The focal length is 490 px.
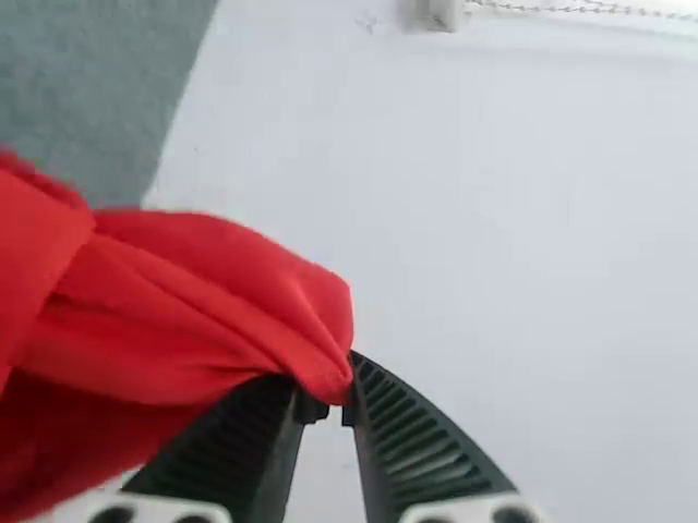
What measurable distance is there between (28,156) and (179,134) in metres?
0.142

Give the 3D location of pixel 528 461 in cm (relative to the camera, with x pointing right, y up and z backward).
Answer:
(13.8, -16.3, -40.4)

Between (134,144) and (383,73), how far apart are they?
0.258 metres

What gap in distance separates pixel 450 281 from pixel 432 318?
38 mm

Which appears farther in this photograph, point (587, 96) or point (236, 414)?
point (587, 96)

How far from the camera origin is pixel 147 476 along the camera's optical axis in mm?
81

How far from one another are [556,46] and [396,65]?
16.5 centimetres

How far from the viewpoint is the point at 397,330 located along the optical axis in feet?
1.443

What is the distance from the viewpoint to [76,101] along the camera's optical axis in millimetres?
415

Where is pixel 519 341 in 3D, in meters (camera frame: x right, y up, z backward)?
(0.139, -0.070, -0.430)

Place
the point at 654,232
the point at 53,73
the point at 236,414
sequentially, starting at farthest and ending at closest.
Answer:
the point at 654,232 → the point at 53,73 → the point at 236,414

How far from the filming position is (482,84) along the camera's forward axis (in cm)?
49.3

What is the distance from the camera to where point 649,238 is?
0.449 metres

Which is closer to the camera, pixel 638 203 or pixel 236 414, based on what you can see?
pixel 236 414

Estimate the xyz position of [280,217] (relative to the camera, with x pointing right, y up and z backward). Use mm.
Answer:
(-74, 42, -461)

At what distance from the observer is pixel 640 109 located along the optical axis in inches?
18.98

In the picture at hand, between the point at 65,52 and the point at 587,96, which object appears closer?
the point at 65,52

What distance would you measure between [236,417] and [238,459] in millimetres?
13

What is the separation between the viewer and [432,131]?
482 millimetres

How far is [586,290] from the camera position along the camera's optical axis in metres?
0.438

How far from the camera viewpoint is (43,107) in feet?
1.256

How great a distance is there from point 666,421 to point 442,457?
1.355 ft

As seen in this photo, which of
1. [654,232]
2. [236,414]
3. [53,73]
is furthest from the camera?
[654,232]
